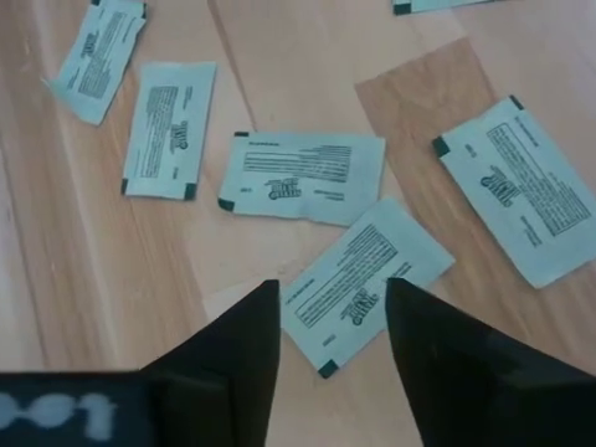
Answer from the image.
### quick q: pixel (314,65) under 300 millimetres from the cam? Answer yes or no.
Yes

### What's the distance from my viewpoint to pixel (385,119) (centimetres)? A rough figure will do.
That's 16 centimetres.

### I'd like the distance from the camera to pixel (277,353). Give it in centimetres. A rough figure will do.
10 centimetres, roughly.

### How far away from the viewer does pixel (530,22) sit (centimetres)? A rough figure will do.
15 centimetres.

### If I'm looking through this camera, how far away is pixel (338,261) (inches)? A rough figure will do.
About 6 inches.

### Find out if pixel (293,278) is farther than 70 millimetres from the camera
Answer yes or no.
Yes

